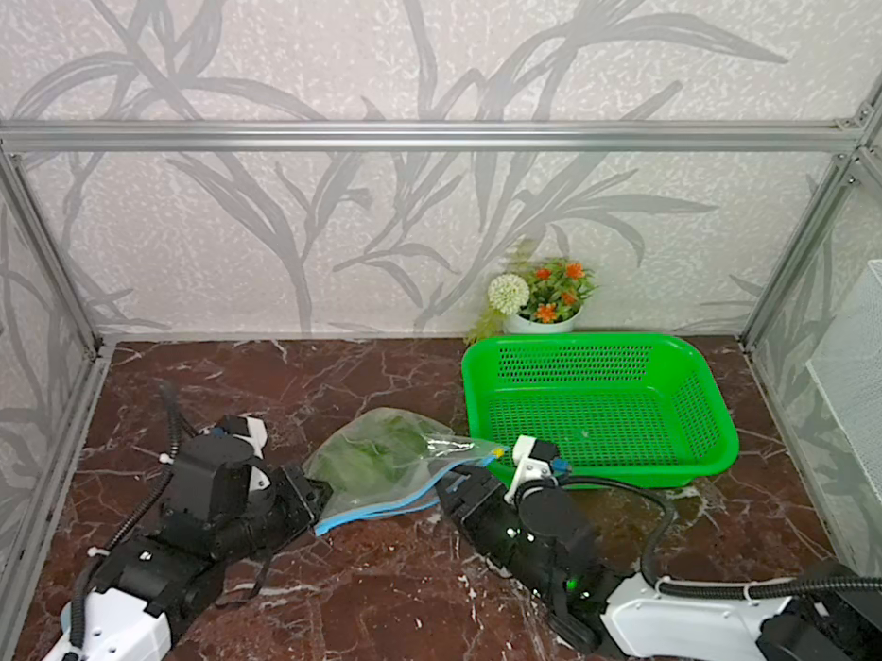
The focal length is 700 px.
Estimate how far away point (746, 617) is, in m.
0.516
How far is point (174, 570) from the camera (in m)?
0.553
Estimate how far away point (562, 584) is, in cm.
66.9
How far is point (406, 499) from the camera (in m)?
0.796
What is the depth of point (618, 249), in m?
1.139
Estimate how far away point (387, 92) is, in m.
0.937
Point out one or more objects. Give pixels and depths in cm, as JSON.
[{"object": "small flower pot", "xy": [549, 297], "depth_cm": 109.1}]
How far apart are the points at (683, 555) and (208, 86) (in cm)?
90.9
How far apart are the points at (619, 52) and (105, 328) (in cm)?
93.9
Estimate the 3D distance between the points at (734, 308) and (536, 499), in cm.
76.6
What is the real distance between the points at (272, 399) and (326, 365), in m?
0.115
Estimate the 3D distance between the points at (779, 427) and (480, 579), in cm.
58.1
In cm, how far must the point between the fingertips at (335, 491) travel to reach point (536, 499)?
23.2
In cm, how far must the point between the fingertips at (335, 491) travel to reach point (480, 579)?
28.1
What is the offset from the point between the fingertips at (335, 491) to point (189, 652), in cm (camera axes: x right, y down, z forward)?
-19.2, 21.6, 9.4
